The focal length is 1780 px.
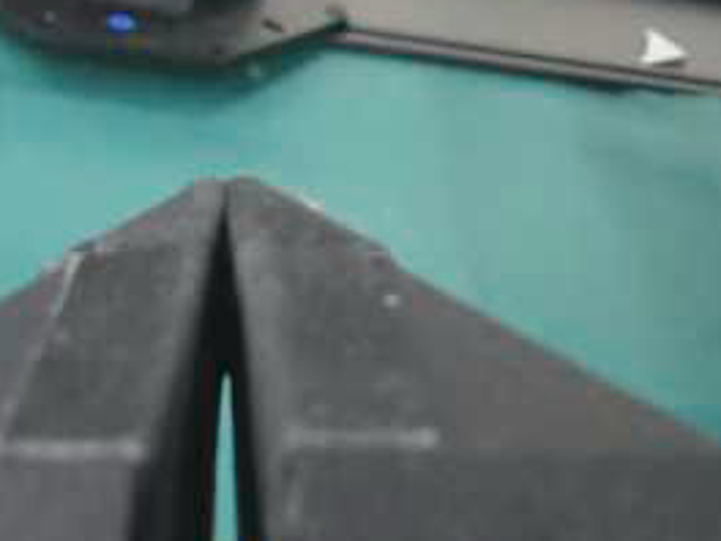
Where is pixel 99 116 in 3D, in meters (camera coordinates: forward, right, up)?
(0.749, -0.111, 0.066)

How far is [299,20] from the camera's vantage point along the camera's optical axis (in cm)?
81.8

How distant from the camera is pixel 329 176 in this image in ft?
2.46

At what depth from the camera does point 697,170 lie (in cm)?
82.3

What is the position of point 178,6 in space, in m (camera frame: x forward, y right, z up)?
(0.783, -0.081, 0.117)

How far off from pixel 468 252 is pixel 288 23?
0.16 metres

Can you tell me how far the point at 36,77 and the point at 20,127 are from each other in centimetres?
4.5

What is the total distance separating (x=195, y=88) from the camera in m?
0.79

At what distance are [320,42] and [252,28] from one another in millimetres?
56

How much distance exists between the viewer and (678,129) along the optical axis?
33.68 inches

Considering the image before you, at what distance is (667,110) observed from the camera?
870 mm

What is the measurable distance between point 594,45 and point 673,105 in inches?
2.48

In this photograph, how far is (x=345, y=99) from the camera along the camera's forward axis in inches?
31.90

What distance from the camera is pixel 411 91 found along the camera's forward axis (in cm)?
83.2

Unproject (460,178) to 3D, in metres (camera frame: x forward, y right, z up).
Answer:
(0.770, 0.043, 0.040)

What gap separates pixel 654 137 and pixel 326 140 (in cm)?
16.6

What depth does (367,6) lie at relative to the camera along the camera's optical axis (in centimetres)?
90.4
